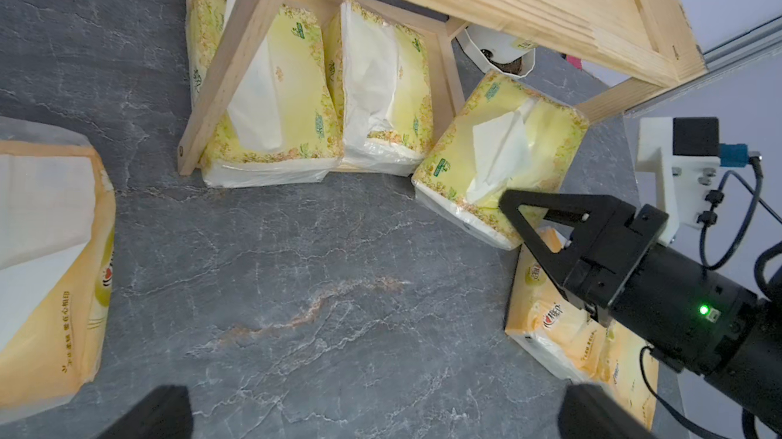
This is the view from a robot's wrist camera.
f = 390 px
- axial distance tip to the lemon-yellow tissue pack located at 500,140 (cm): 23.5
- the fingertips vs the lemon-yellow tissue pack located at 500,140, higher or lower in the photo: lower
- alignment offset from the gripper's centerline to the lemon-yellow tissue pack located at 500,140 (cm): 10.7 to the right, 2.7 down
